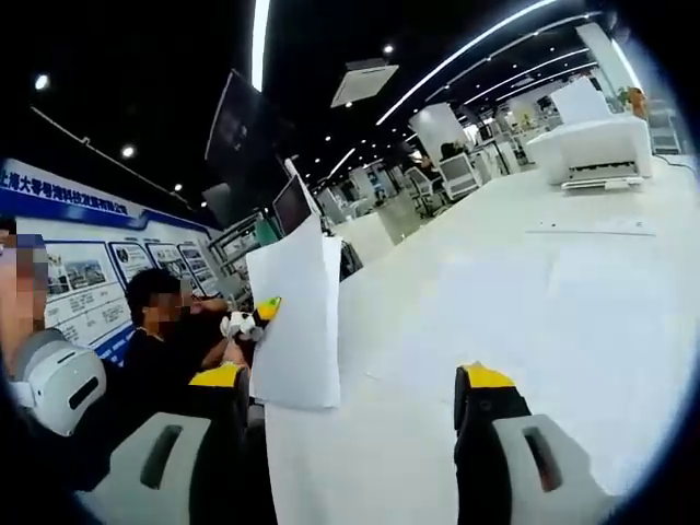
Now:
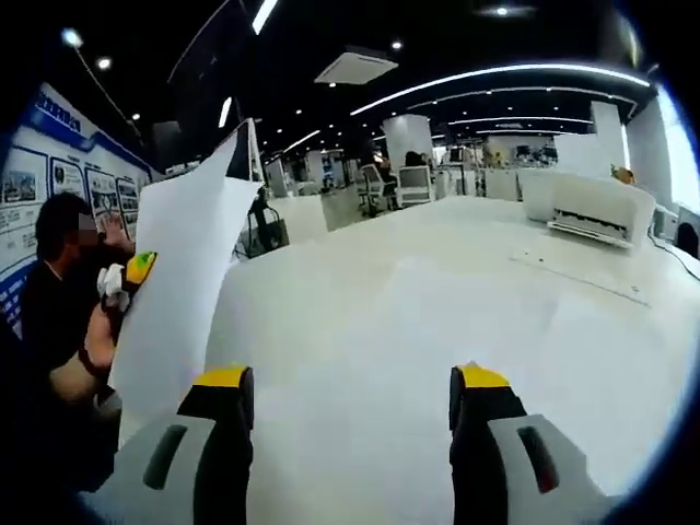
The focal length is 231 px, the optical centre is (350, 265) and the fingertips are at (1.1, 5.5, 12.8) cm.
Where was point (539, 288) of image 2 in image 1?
[552, 252]
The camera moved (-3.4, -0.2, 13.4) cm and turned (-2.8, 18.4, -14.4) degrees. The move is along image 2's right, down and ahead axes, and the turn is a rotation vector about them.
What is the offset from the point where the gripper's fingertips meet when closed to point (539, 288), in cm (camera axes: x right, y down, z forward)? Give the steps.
Same point in image 1: (552, 252)
Lens distortion: significant, but it mostly cancels in the depth
Corrected for the turn = (552, 252) rotated by (2.8, -18.4, 14.4) degrees = (446, 277)
Parallax in x = 446 - 539 = -93 px
Pixels from centre = 446 - 350 = 96 px
Depth = (focal length * move right - pixels from centre * move ahead) / parallax = (231 * (-3.4) - 96 * 13.4) / (-93) = (-785.4 - 1286.4) / (-93) = -2071.8 / (-93) = 22.3 cm
Right of the camera ~ 24.5 cm
Down from the camera ~ 3.0 cm
Offset = (right, down, depth) - fingertips = (24.5, 3.0, 22.3) - (1.1, 5.5, 12.8) = (23.4, -2.5, 9.5) cm
Between the fingers? no
